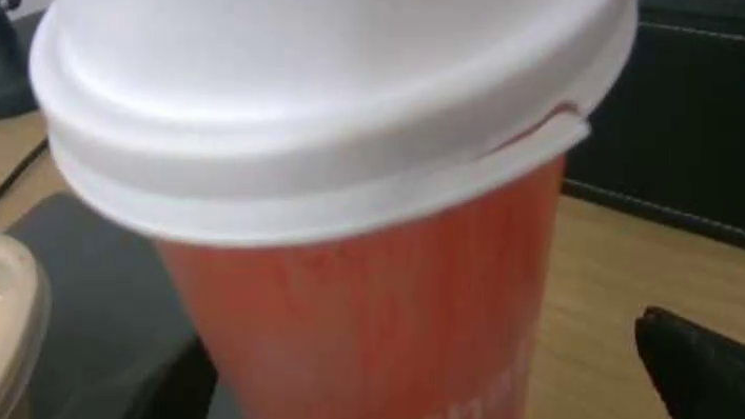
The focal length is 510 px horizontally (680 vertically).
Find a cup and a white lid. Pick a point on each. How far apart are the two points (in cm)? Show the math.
Cup: pixel (302, 88), depth ≈ 5.2 cm
White lid: pixel (265, 71), depth ≈ 5.2 cm
Gap in the image plane ≈ 0.4 cm
Depth gap = 5.2 − 5.2 = 0.0 cm
Total distance = √(gap in the image plane² + depth gap²) = √(0.4² + 0.0²) = 0.4 cm
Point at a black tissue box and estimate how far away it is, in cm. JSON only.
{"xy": [707, 128], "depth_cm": 26.0}
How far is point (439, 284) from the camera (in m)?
0.068
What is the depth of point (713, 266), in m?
0.275
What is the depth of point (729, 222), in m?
0.278
